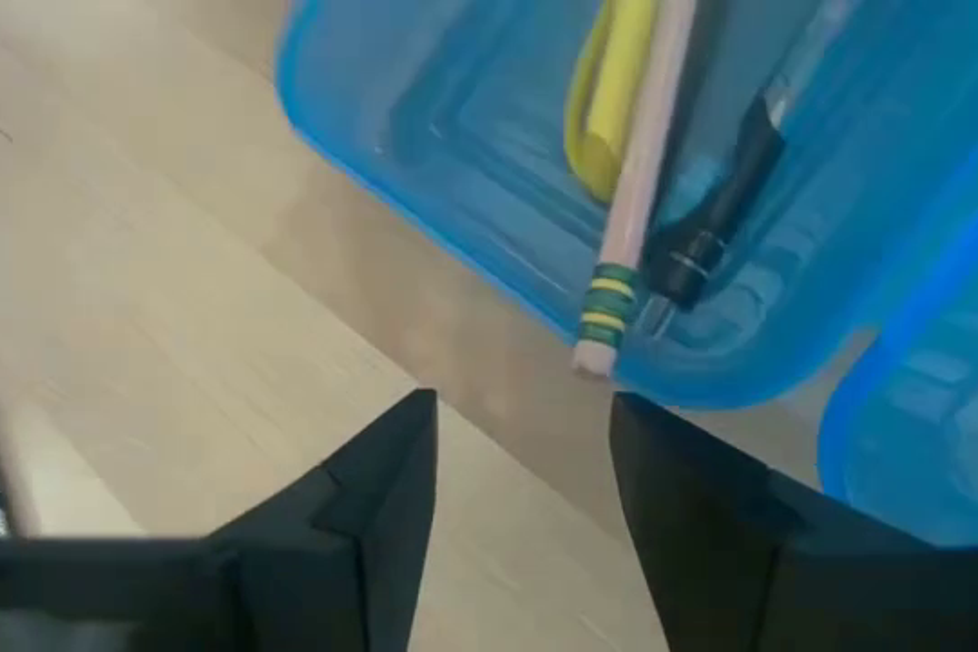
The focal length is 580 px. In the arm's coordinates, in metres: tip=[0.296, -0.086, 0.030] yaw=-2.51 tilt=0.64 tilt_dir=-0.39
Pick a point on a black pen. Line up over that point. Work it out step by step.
Black pen: at (721, 200)
Going straight down, the gripper lands at: (568, 424)
Gap right in the picture ≈ 0.038 m
Gap up in the picture ≈ 0.050 m
Picture right, in the arm's axes = (cos(yaw), sin(yaw)) = (cos(-2.51), sin(-2.51)) = (-0.807, -0.590)
Picture up, in the arm's axes = (-sin(yaw), cos(yaw)) = (0.590, -0.807)
Move = gap right × picture right + gap up × picture up = 0.038 × (-0.807, -0.590) + 0.050 × (0.590, -0.807) = (-0.001, -0.063) m
Target = tip + move = (0.296, -0.086) + (-0.001, -0.063) = (0.295, -0.149) m
Length of the move = √((-0.001)² + (-0.063)²) = 0.063 m
Lined up already (within 0.02 m)? 0.063 ≥ 0.02, so no
